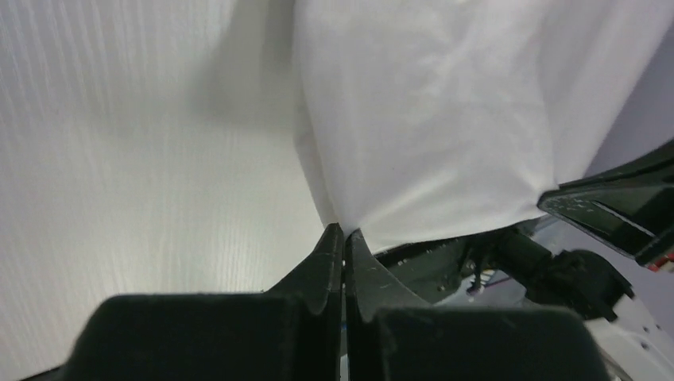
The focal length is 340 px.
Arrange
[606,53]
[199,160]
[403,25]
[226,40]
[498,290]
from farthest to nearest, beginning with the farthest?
[498,290] > [606,53] > [403,25] > [199,160] > [226,40]

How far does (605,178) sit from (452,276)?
9.90 inches

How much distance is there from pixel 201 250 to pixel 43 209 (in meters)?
0.08

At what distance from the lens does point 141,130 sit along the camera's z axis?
0.526 ft

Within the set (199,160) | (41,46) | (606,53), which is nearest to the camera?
(41,46)

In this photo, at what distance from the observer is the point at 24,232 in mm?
152

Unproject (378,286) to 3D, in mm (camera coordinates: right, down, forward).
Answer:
(9, 23, 83)

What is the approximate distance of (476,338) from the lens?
0.103 feet

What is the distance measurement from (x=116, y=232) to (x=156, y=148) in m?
0.05

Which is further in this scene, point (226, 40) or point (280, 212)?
point (280, 212)

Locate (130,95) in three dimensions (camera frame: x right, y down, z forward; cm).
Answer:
(-9.4, -4.2, 15.1)

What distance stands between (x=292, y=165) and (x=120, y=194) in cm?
9.6

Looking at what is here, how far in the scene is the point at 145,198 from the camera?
0.18m

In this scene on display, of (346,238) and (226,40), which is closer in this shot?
(346,238)

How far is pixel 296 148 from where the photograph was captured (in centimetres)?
21.7

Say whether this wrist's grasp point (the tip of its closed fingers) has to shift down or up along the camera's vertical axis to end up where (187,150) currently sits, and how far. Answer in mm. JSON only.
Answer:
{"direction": "up", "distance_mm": 40}

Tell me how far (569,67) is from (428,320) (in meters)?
0.46

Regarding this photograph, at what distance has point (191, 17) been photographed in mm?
150

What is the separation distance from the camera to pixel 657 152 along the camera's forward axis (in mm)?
256

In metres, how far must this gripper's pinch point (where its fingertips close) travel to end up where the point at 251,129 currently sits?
0.09

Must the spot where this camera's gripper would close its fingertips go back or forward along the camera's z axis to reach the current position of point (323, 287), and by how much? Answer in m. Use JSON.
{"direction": "back", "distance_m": 0.067}

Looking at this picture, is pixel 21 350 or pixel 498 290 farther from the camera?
pixel 498 290

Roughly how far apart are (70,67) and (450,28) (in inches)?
8.70

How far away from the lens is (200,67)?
162 millimetres

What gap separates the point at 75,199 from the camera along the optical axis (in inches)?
6.20

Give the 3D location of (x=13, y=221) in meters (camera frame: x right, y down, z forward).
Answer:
(-0.143, 0.013, 0.148)

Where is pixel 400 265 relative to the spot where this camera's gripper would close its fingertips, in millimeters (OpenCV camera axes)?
(63, 63, 228)
